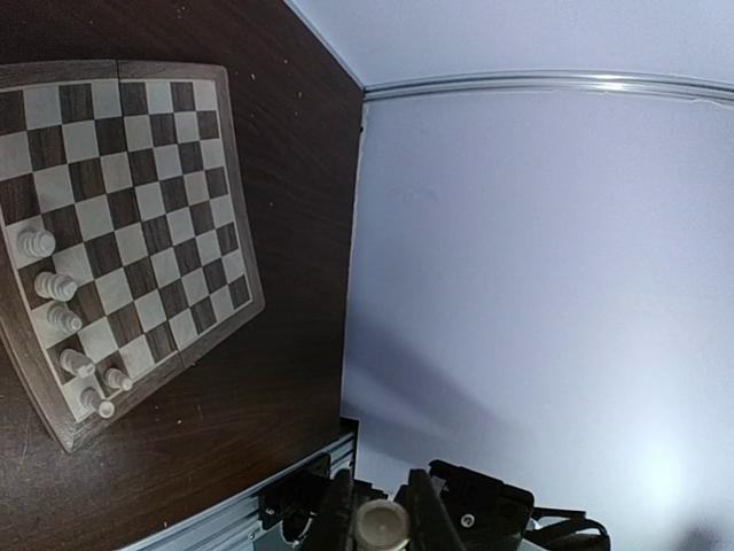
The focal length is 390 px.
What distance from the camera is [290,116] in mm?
519

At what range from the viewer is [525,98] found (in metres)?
0.689

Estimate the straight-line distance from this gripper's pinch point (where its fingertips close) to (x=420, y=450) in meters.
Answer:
0.682

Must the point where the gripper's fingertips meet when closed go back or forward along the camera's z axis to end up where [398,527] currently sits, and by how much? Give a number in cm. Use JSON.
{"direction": "back", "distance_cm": 1.7}

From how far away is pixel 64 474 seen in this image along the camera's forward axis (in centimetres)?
22.4

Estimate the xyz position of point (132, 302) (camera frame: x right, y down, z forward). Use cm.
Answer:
(-20.7, 1.3, 28.1)

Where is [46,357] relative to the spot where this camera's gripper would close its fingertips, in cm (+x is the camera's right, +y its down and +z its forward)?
(-24.0, -0.2, 11.2)

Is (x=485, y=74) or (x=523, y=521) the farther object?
(x=485, y=74)

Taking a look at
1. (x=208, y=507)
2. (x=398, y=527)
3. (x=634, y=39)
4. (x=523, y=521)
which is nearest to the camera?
(x=398, y=527)

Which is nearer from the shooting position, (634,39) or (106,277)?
(106,277)

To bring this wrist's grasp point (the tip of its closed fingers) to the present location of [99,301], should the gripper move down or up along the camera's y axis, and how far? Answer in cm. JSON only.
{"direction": "up", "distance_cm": 4.2}

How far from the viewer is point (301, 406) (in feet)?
1.911

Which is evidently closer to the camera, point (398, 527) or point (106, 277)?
point (398, 527)

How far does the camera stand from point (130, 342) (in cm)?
27.8

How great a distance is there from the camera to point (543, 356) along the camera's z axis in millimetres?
646

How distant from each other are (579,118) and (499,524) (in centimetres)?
74.7

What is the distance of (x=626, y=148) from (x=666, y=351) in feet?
1.277

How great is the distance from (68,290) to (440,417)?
654 millimetres

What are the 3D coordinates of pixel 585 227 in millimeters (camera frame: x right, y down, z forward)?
(380, -108, 632)

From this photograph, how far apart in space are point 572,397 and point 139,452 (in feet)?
2.182

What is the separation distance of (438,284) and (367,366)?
21.8cm

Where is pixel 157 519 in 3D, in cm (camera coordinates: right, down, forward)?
(-23.1, 24.4, 31.0)

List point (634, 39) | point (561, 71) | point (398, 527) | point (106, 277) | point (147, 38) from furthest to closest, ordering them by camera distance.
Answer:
point (561, 71) → point (634, 39) → point (147, 38) → point (106, 277) → point (398, 527)

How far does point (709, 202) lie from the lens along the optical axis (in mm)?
538

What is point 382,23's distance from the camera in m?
0.564

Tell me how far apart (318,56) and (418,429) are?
708 millimetres

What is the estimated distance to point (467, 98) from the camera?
73.5 centimetres
